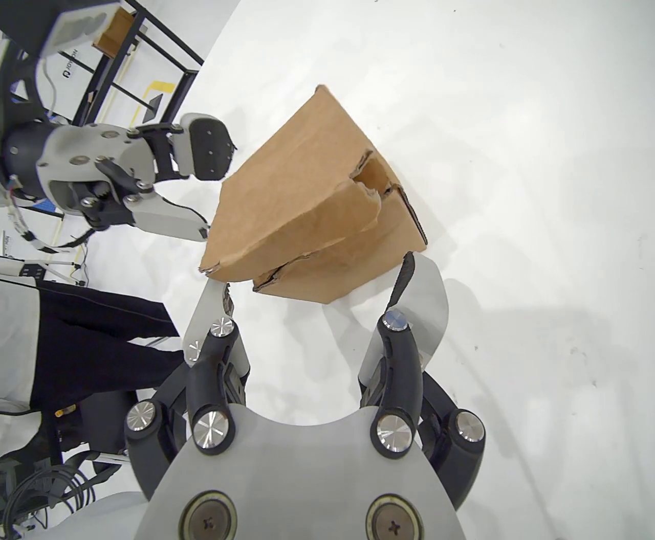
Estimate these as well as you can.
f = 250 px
**Question:** Is the point at column 511, row 256 at a shallower depth than the point at column 253, row 19? Answer yes or no.
**Answer:** yes

**Question:** What's the z-distance of the point at column 167, row 268 from the camera? No need to be exact. Spell it out.
**Answer:** thirty-three centimetres

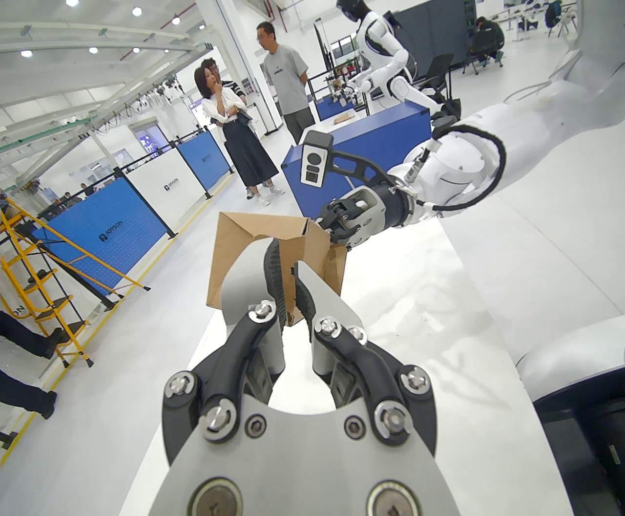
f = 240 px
**Question:** Is the point at column 412, row 78 at a shallower depth than the carton at column 240, row 240? Answer yes or no.
**Answer:** no

**Question:** What's the z-distance of the point at column 85, row 480 from the camera? No need to be exact. Spell it out.
**Answer:** one hundred eight centimetres

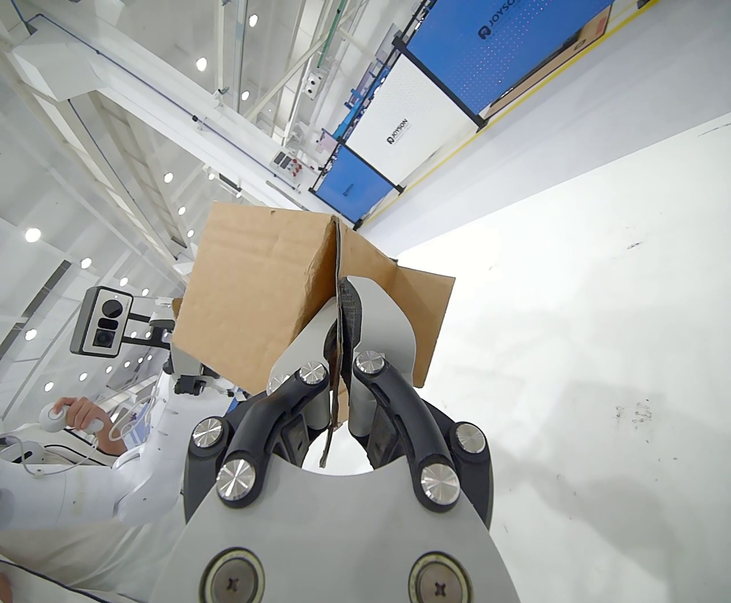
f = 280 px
**Question:** Is the point at column 361, row 66 at a shallower depth than the point at column 551, row 173? Answer yes or no.
**Answer:** no

**Question:** What's the z-distance of the carton at column 256, row 285 from the camera? No need to be exact. Spell it out.
**Answer:** thirteen centimetres

